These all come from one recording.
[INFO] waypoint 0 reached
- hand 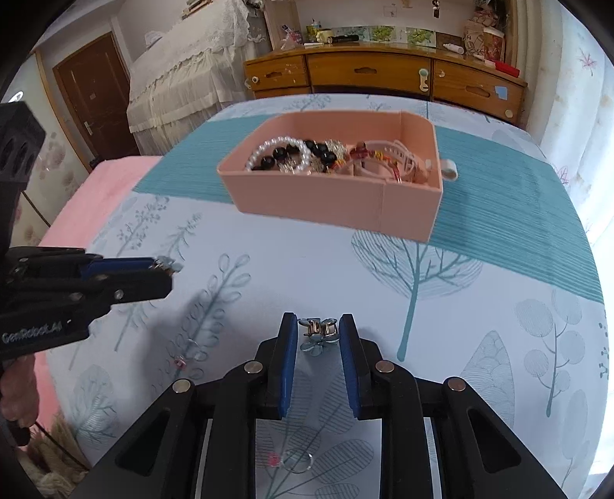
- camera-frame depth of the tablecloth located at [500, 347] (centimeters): 11
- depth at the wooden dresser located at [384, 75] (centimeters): 75
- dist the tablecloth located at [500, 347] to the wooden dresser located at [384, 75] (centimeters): 103
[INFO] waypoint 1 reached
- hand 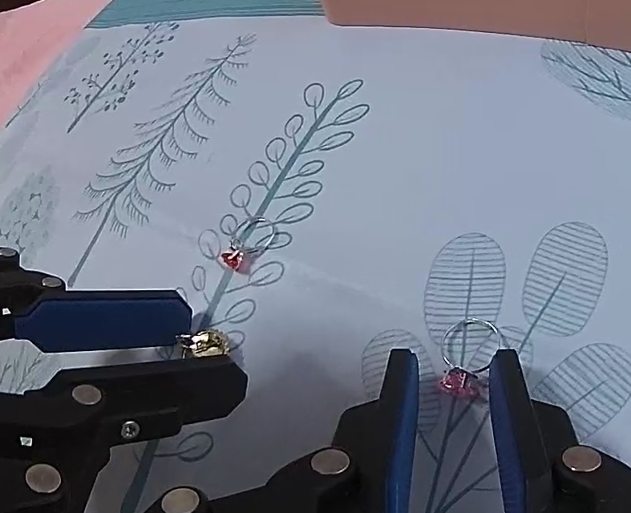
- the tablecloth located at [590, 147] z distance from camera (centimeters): 16
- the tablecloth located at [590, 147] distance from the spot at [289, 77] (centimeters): 15
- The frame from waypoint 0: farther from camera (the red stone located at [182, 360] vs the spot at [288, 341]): red stone located at [182, 360]
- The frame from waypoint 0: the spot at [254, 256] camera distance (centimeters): 19
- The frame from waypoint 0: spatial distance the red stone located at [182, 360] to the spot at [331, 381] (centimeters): 11
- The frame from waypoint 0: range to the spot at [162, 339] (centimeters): 16
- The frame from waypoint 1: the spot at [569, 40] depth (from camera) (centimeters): 20
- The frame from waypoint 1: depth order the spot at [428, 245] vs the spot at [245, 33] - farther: spot at [245, 33]
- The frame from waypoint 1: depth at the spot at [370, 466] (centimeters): 8
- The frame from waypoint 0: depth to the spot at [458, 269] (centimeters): 15
